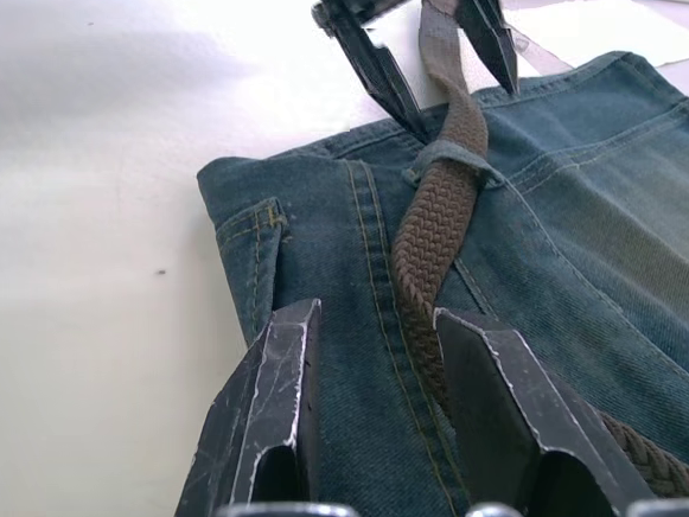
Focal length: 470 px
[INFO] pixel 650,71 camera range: 0.339 metres
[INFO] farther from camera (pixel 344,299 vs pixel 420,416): pixel 344,299
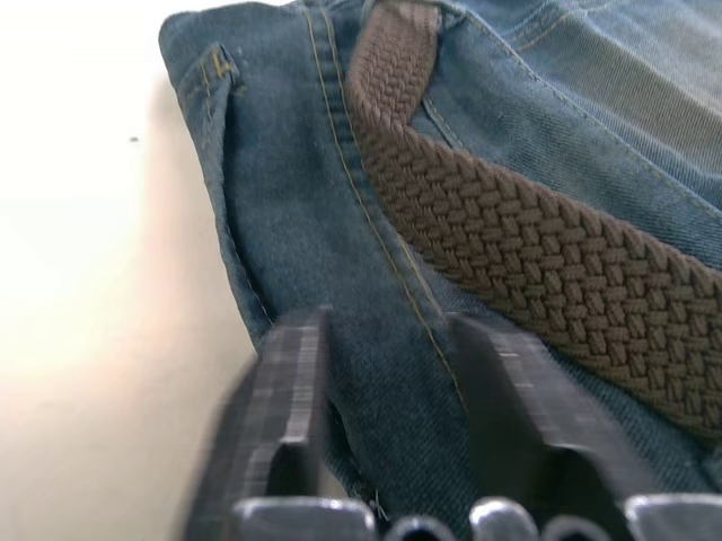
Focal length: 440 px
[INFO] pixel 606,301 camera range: 0.092 metres
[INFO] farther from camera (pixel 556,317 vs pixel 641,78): pixel 641,78
